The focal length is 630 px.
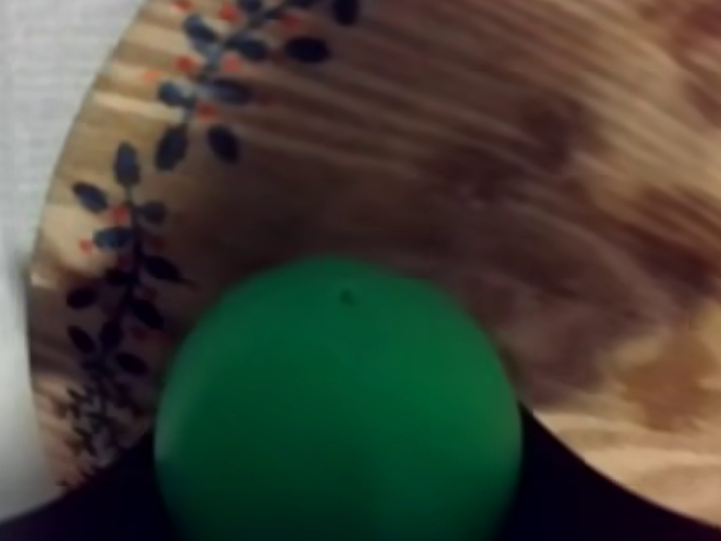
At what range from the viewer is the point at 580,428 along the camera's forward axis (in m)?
0.151

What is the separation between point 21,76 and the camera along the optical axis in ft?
0.364

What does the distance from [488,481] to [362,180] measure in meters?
0.060

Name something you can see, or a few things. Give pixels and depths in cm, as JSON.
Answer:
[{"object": "pear", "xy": [341, 415], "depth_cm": 8.7}]

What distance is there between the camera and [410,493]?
0.281 feet

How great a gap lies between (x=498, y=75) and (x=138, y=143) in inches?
2.69

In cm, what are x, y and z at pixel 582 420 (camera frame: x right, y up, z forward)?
(5.6, -3.8, 15.0)

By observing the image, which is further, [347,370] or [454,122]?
[454,122]

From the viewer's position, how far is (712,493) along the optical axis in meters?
0.164

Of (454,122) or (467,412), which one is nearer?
(467,412)

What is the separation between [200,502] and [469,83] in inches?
3.40

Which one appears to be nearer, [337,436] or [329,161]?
[337,436]

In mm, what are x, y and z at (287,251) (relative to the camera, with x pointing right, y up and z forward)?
(-14, 4, 124)

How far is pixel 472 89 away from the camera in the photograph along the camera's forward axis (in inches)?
4.46

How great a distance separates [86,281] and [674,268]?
130mm

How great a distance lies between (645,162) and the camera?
122 millimetres

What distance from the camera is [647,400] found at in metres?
0.148

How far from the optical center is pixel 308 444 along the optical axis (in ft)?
0.283
